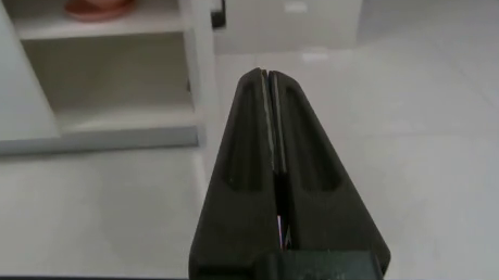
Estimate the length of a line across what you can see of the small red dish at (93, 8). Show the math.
Actual size ≈ 16.4 cm
Endpoints: (64, 9), (133, 7)
Size in the image = √((133 − 64)² + (9 − 7)²) = 69 px
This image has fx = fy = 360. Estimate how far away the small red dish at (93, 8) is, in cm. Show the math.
Depth = focal length × actual size ÷ size in the image = 360 × 16.4 ÷ 69 = 85.6 cm
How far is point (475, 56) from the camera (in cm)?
141.0
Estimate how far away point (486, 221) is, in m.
0.858
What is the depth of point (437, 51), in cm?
144.9
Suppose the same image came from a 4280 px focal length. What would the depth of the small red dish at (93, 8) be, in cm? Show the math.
Depth = focal length × actual size ÷ size in the image = 4280 × 16.4 ÷ 69 = 1017.3 cm
